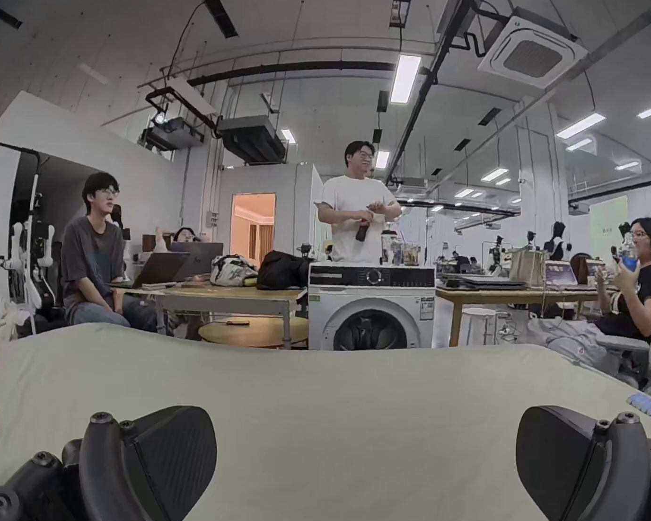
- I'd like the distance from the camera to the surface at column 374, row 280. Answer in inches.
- ~45.8in
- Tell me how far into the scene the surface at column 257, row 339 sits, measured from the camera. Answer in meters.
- ~1.390m
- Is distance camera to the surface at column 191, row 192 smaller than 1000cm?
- Yes
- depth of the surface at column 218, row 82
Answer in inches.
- ~205.8in
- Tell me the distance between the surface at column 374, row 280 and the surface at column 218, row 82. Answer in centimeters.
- ~655.1cm
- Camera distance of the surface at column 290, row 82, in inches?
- ~221.2in
